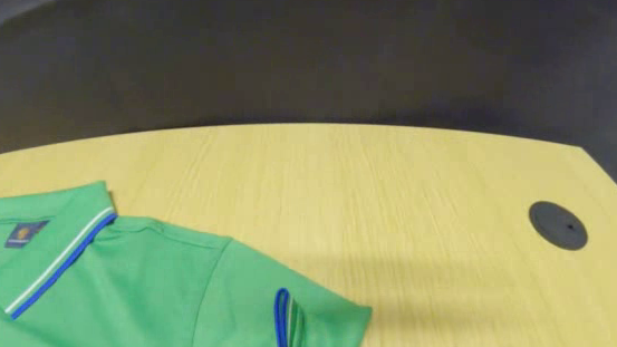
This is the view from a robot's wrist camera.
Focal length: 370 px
Would you say point 569,320 or point 372,157 is farther from the camera? Use a full sentence. -> Of point 569,320 and point 372,157, the one sitting further away is point 372,157.
Please report the distance between the lens and the table @ 490,343. Use a full sentence. -> Seen from the camera, the table @ 490,343 lies at a depth of 5.7 inches.
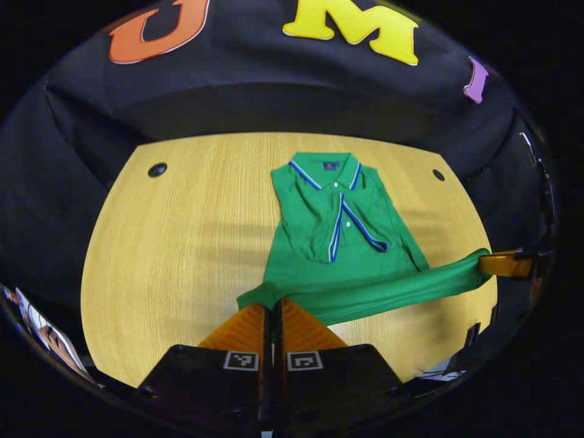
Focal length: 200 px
Would you say the table @ 162,243 or point 427,152 is farther from the camera? Use a full sentence. -> Of the table @ 162,243 and point 427,152, the one sitting further away is point 427,152.
Please report the distance between the lens and the shirt @ 339,237. Use a full sentence. -> Seen from the camera, the shirt @ 339,237 lies at a depth of 12.6 inches.
